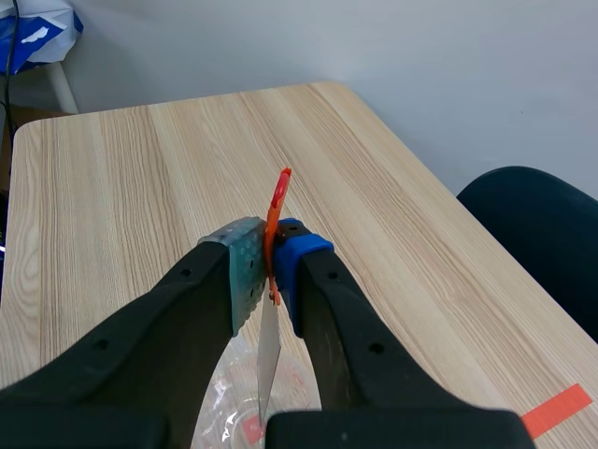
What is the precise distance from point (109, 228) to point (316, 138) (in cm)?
34.4

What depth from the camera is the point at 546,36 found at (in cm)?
62.3

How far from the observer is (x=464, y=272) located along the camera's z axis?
1.518 feet

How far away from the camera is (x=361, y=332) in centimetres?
7.0

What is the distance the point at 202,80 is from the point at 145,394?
832 millimetres

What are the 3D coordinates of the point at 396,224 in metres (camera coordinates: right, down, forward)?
(0.127, 0.002, 0.507)

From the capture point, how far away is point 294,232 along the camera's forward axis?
0.118 m

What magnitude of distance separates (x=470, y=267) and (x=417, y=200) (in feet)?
0.410

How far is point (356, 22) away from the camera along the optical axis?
26.35 inches

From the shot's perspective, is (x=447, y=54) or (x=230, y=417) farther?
(x=447, y=54)

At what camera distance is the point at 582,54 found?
62.9cm

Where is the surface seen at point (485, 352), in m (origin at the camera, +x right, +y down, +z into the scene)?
(0.196, 0.141, 0.393)

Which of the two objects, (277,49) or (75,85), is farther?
(75,85)

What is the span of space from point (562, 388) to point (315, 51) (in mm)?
662

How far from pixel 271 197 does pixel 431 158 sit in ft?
1.563

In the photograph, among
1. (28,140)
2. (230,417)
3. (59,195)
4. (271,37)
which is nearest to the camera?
(230,417)

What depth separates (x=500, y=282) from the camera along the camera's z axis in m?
0.457

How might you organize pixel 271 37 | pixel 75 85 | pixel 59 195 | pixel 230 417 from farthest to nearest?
pixel 75 85, pixel 271 37, pixel 59 195, pixel 230 417

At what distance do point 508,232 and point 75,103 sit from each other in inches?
38.95

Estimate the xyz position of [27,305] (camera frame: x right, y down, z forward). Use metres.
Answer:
(-0.289, 0.086, 0.376)

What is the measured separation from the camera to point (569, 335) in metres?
0.417

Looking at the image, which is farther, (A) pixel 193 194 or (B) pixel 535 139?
(B) pixel 535 139

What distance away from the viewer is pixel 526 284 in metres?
0.459
